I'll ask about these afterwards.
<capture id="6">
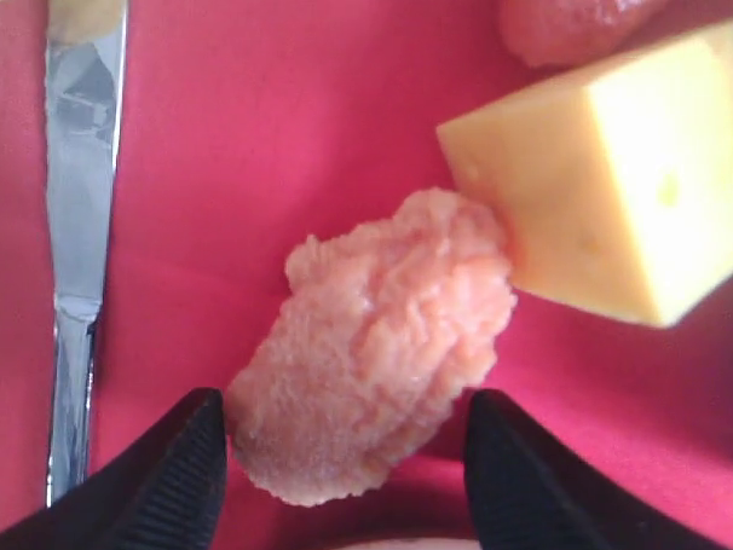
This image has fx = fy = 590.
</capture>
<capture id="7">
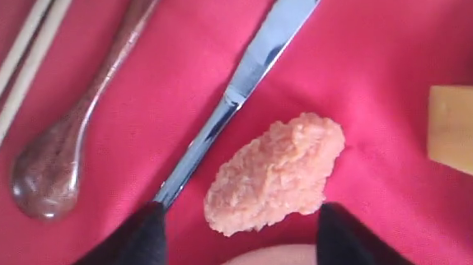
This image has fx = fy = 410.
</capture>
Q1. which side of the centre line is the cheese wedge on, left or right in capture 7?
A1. Right

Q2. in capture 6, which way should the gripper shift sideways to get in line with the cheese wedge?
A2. Right

